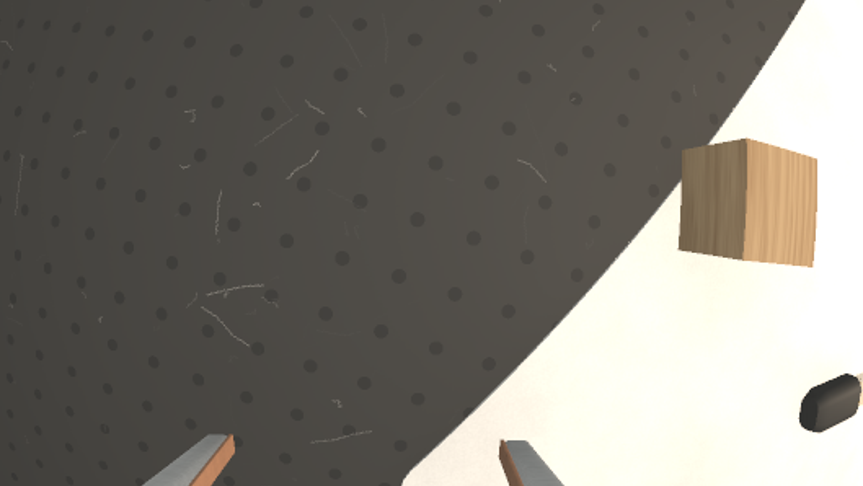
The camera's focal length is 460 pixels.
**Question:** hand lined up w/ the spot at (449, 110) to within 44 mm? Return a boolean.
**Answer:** False

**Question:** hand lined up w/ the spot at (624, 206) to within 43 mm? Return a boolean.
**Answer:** False

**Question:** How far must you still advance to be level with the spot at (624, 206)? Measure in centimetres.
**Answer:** That'd be 1.7 cm.

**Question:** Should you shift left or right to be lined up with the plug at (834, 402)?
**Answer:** Right, no doubt.

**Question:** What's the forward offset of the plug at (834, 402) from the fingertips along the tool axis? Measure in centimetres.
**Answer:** Something like 0.5 cm.

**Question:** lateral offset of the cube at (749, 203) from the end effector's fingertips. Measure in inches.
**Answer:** Approximately 3.8 in to the right.

